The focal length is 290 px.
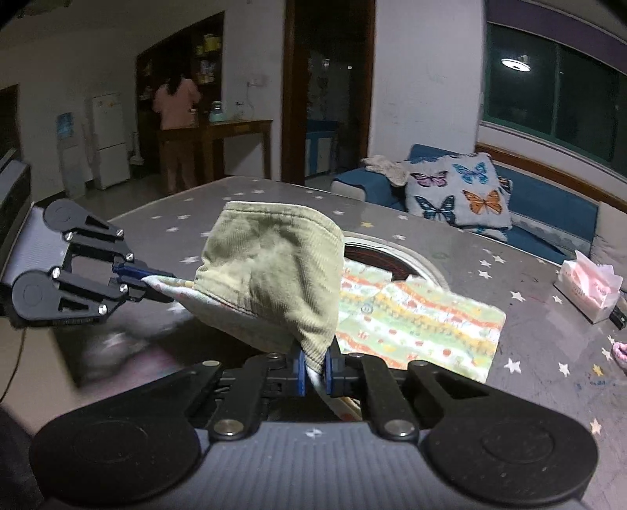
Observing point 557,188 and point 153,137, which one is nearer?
point 557,188

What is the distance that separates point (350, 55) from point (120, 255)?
4.282m

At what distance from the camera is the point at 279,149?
2561 millimetres

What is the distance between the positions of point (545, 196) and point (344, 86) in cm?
320.6

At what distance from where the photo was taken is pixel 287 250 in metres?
0.138

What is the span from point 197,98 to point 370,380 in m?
3.165

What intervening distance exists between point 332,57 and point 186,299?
4435mm

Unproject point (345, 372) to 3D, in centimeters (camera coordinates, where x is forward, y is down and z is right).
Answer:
(9.7, 3.5, 1.1)

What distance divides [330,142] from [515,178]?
2.520 metres

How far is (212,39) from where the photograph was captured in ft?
7.831

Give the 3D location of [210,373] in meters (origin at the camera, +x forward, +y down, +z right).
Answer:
(0.083, 0.032, -0.032)

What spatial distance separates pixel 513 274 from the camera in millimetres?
444

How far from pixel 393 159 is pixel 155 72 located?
3760 millimetres

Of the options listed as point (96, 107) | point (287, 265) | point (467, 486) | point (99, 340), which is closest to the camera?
point (467, 486)

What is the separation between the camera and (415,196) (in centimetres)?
149.2

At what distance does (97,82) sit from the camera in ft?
8.766

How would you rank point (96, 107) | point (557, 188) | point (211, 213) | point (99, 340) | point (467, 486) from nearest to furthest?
point (467, 486), point (99, 340), point (211, 213), point (557, 188), point (96, 107)

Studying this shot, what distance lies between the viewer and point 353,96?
3.519 metres

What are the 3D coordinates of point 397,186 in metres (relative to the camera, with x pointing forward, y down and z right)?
(1.571, -0.486, 0.483)

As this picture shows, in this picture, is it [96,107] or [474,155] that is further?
[96,107]

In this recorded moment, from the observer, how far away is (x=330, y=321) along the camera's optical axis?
12.4cm

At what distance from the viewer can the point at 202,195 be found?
2.417 ft

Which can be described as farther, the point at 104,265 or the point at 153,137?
the point at 153,137
